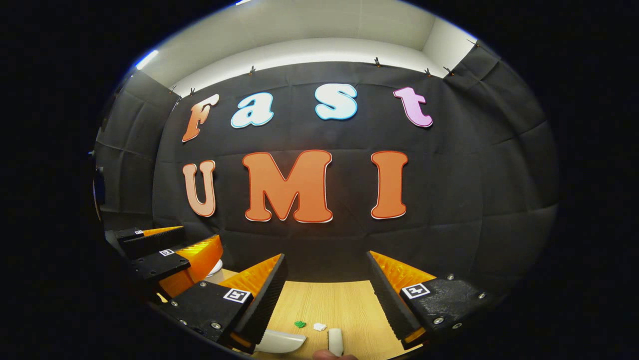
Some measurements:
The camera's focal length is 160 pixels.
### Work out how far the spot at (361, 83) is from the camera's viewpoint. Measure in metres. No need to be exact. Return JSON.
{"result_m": 0.64}

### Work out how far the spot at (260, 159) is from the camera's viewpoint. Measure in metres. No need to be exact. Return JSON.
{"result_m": 0.64}

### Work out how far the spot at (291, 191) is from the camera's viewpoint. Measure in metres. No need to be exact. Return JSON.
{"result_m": 0.63}

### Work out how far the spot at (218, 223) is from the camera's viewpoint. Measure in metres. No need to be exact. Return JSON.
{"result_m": 0.63}

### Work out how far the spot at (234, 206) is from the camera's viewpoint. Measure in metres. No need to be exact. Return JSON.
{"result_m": 0.63}

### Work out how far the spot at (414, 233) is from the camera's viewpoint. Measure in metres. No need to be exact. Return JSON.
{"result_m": 0.60}

